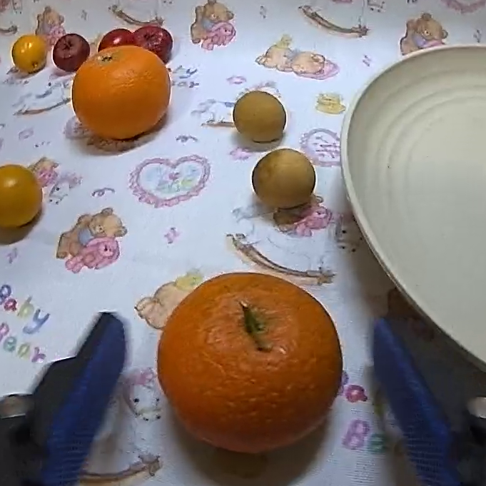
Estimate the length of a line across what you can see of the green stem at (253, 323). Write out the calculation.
Physical size ≈ 1.3 cm
Edges: (244, 301), (264, 351)
Apparent size = √((264 − 244)² + (351 − 301)²) = 54 px
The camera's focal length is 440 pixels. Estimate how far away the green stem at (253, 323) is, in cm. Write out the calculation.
Distance = focal length × physical size / apparent size = 440 × 1.3 / 54 = 10.6 cm
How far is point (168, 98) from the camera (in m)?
0.213
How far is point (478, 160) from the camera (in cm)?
17.8
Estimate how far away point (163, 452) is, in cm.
11.6
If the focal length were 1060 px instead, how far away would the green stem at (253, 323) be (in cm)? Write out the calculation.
Distance = focal length × physical size / apparent size = 1060 × 1.3 / 54 = 25.5 cm
